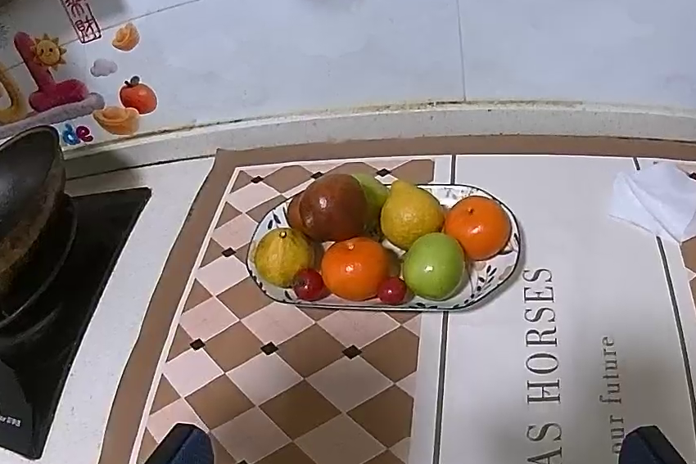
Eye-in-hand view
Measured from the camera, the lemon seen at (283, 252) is 471mm away.
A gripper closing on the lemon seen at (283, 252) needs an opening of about 58mm.
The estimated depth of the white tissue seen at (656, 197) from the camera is 513mm.
